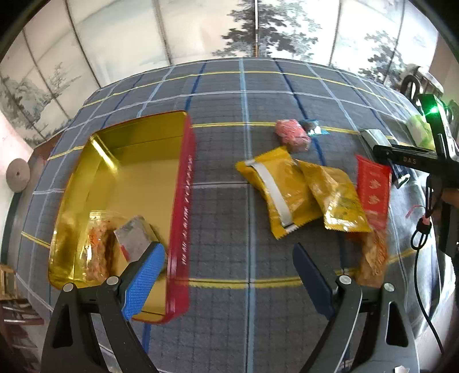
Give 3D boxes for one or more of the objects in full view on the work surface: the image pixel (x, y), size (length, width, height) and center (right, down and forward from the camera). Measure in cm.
1. yellow snack packet: [336, 196]; [8.6, 6.4, 4.7]; [10.9, 1.0, 16.2] cm

